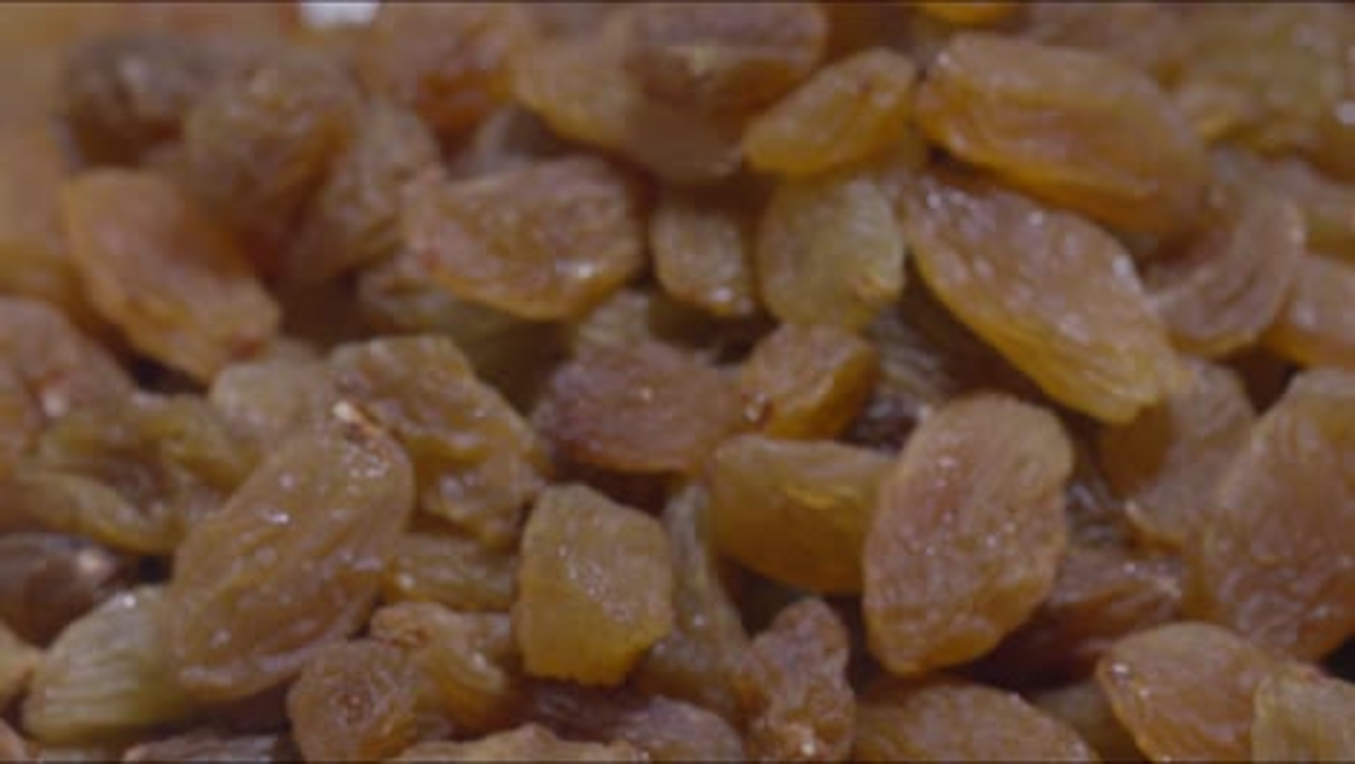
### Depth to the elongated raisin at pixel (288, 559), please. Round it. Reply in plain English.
The elongated raisin at pixel (288, 559) sits 12 cm from the camera.

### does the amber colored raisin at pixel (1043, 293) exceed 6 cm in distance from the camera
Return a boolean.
True

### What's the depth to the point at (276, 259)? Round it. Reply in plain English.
In this image, the depth of the point at (276, 259) is roughly 14 cm.

